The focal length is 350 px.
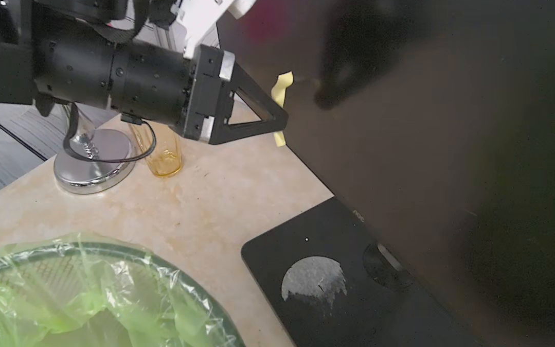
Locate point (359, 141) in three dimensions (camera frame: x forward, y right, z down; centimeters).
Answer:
(26.9, 6.1, -2.2)

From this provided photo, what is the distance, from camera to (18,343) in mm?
187

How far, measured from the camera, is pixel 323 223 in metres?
0.500

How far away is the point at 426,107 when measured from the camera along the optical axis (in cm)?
21.2

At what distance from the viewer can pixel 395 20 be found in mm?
204

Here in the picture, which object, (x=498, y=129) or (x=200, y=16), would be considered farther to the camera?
(x=200, y=16)

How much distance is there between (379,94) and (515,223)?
0.333 feet

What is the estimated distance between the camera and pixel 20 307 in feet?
0.601

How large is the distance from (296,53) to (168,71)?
0.106m

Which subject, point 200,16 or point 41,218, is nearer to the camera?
point 200,16

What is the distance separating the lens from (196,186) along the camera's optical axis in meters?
0.563

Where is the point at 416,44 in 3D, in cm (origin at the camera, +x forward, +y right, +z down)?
(20.1, 7.6, -6.6)

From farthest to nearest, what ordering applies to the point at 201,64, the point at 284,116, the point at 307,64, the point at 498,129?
the point at 284,116, the point at 307,64, the point at 201,64, the point at 498,129

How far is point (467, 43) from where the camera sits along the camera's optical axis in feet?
0.589

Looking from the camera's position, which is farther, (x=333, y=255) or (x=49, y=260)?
(x=333, y=255)

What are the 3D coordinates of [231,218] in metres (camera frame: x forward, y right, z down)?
(0.522, -0.073, 0.064)

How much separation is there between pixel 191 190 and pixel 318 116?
12.67 inches

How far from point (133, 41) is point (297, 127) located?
0.530 ft

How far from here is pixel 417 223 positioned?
0.255 metres

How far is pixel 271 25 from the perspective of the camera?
30.0 cm

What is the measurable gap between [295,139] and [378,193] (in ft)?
0.342

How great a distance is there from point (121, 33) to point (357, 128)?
179 mm

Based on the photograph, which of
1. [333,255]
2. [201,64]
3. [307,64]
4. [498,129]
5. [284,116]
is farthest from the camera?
[333,255]
